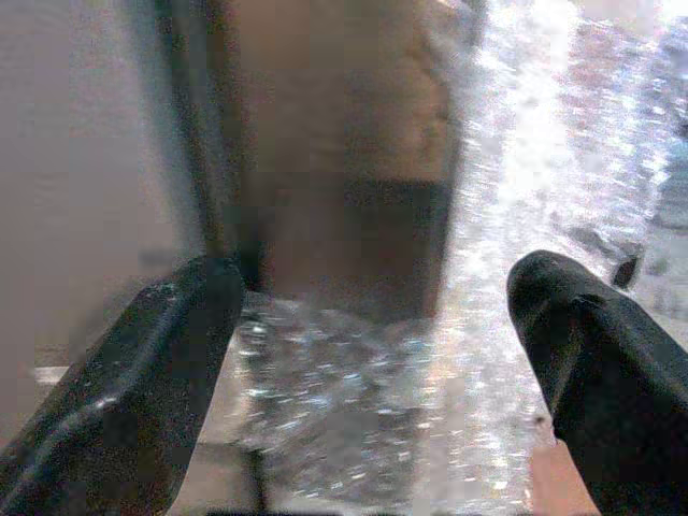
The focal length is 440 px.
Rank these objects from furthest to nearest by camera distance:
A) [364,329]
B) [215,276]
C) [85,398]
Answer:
[364,329] → [215,276] → [85,398]

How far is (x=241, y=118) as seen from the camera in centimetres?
8.8

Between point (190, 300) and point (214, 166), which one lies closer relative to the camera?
point (190, 300)

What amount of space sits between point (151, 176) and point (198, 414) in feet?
0.160

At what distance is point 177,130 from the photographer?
87 millimetres

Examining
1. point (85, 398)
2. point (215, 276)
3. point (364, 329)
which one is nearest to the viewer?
point (85, 398)

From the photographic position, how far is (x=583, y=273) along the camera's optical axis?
0.275ft

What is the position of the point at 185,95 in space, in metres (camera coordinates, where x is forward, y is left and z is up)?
(0.084, 0.032, 0.031)

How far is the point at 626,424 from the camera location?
0.062 metres

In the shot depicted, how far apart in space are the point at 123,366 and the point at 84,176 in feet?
0.158

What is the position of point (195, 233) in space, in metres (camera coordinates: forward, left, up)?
(0.099, 0.035, 0.005)

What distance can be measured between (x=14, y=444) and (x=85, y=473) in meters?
0.010

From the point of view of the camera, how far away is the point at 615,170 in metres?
0.136

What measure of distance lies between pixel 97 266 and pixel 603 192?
0.479 feet

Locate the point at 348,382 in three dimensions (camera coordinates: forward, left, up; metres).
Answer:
(0.122, 0.000, -0.035)

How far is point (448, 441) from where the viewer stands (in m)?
0.139

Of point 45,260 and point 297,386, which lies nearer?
point 45,260

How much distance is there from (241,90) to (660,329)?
0.084m

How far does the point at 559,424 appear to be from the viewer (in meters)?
0.077

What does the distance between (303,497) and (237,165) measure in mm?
119

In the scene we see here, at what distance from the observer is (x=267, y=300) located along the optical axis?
0.363 feet

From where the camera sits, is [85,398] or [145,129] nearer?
[85,398]

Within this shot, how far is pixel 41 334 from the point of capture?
0.362 ft
